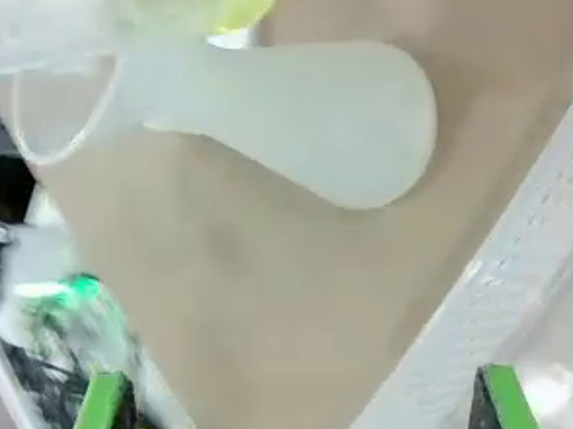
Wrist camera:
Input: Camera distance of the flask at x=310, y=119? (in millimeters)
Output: 359 mm
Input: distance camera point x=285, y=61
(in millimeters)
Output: 354 mm
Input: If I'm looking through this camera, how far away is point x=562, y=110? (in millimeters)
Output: 356 mm
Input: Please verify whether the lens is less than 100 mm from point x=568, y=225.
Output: No
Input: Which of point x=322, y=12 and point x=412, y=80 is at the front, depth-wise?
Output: Point x=412, y=80
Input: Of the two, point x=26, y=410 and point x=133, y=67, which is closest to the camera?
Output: Point x=133, y=67
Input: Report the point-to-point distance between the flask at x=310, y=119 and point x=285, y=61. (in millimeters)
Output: 33 mm
